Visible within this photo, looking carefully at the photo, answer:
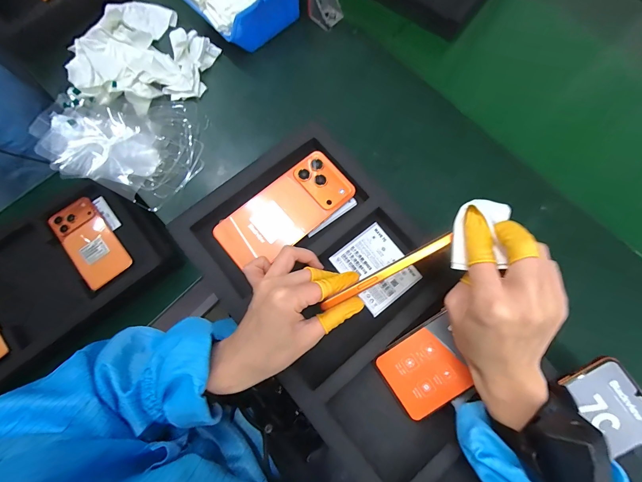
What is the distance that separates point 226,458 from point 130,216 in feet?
1.34

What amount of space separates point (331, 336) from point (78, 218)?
0.49m

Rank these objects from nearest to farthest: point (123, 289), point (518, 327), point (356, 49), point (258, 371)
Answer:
point (518, 327) → point (258, 371) → point (356, 49) → point (123, 289)

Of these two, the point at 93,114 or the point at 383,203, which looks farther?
the point at 93,114

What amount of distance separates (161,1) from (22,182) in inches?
20.13

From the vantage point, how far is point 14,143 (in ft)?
1.91

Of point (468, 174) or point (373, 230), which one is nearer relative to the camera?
point (373, 230)

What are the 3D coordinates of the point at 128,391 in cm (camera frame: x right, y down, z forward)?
(-17.0, 13.3, 25.8)

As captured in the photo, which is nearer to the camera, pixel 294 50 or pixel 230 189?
pixel 230 189

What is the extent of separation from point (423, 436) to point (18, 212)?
0.78 m

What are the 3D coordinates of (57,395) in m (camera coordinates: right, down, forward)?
(-0.221, 0.130, 0.246)

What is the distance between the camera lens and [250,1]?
36.4cm

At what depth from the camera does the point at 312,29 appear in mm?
423

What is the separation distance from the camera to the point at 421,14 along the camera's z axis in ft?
1.42

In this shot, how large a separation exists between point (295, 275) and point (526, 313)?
18.1 cm

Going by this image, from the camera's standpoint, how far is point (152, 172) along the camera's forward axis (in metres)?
0.37

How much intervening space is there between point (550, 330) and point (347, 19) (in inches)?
18.14

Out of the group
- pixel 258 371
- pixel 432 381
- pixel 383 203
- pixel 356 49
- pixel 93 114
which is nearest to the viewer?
pixel 258 371

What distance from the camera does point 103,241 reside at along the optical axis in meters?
0.50

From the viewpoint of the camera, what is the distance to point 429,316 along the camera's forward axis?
30.6cm

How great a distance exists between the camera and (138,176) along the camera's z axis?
0.37m

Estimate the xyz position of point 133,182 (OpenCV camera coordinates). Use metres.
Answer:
(-0.234, -0.073, 0.365)

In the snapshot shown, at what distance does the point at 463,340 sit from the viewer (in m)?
0.24
